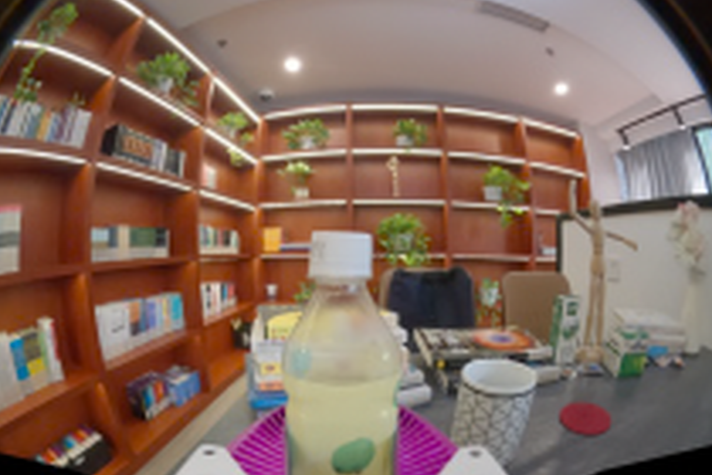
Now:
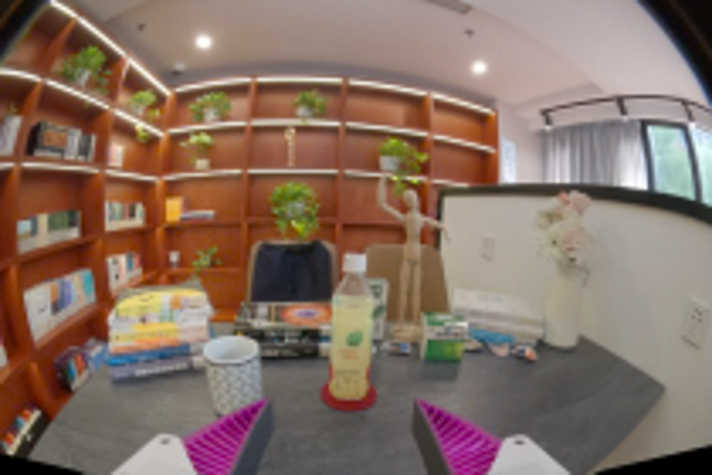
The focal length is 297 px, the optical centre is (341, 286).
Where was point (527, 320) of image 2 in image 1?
[675, 330]
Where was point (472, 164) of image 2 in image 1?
[566, 190]
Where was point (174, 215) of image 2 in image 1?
[273, 246]
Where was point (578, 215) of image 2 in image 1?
[695, 224]
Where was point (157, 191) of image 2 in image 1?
[253, 220]
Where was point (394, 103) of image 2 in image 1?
[489, 130]
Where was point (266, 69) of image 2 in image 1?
[360, 96]
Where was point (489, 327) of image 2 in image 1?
[651, 340]
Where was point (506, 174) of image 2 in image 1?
[598, 199]
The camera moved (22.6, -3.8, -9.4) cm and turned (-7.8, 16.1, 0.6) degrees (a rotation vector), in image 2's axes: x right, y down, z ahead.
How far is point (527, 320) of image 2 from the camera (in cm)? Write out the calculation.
Same point in image 1: (675, 330)
Lens distortion: too large to triangulate
Estimated depth ~ 58.4 cm
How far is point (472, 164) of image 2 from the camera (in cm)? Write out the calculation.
Same point in image 1: (566, 190)
Lens distortion: too large to triangulate
Estimated depth ~ 275.7 cm
